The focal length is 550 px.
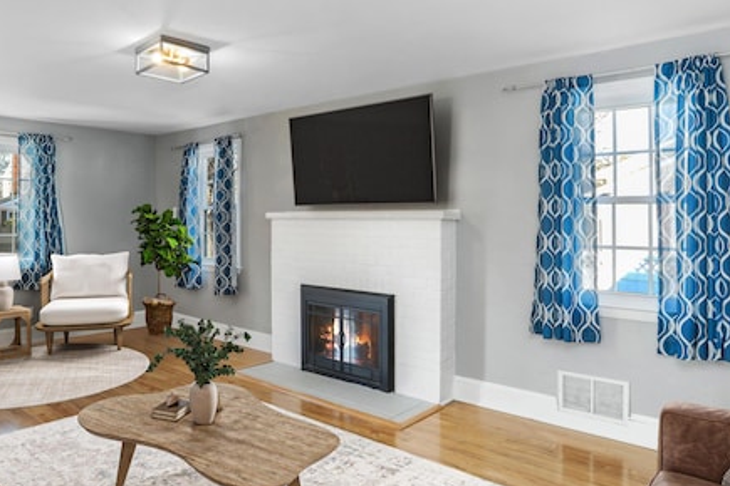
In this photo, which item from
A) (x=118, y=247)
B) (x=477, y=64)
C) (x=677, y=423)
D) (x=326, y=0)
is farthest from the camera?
(x=118, y=247)

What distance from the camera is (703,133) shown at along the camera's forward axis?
128 inches

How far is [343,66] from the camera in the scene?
3.99 metres

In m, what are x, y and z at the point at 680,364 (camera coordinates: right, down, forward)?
(1.87, 0.73, 3.40)

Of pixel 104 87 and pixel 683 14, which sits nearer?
pixel 683 14

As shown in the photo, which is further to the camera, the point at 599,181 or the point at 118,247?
the point at 118,247

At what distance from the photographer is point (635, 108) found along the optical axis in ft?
12.1

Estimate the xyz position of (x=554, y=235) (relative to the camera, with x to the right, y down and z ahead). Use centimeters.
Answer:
(125, -5, 376)

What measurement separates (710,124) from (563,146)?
0.81 meters

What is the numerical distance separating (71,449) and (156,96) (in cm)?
307

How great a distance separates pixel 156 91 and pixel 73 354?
275 centimetres

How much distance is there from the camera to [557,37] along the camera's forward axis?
11.3 feet

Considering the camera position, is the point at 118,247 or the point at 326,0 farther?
the point at 118,247

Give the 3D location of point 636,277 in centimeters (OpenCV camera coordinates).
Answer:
(176, 23, 371)

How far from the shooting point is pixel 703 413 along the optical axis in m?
2.25

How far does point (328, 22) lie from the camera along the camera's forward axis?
10.3 feet

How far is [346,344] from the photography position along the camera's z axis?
4.73 meters

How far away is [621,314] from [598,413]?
666 mm

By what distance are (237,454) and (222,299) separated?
4.19m

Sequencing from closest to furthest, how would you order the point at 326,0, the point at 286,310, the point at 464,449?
the point at 326,0 → the point at 464,449 → the point at 286,310

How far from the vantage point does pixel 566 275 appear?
3.72 meters

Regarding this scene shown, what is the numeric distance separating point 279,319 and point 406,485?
268 centimetres

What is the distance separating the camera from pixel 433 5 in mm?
2935
